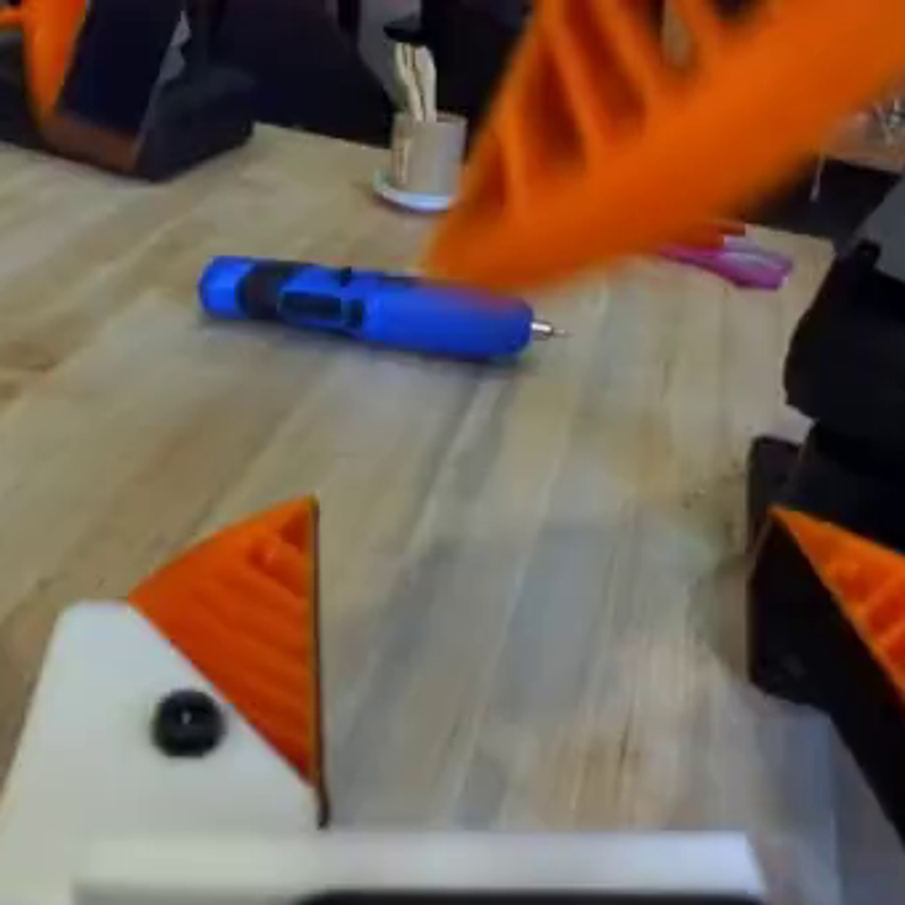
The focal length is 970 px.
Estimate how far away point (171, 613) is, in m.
0.13
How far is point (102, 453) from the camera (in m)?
0.49
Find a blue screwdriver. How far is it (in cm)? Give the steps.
Pixel: (371, 304)
Edge pixels: (200, 275), (532, 336)
Size in pixels = √((532 - 200)² + (336 - 275)²) = 338 px
Actual size ≈ 20.8 cm
Depth = focal length × actual size / size in pixels = 970 × 20.8 / 338 = 59.7 cm
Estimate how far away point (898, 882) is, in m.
0.33
